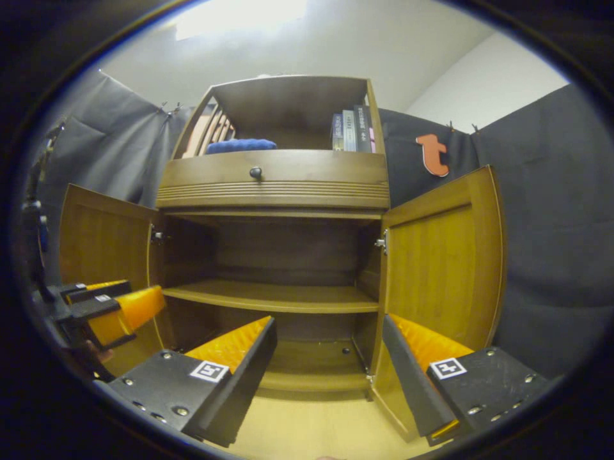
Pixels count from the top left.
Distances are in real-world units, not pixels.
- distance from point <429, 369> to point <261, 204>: 41.6 cm
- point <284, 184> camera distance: 43.2 cm
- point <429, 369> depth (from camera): 6.0 cm
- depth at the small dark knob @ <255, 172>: 42.0 cm
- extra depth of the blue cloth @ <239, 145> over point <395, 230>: 10.0 cm
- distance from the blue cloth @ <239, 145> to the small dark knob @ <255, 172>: 13.7 cm
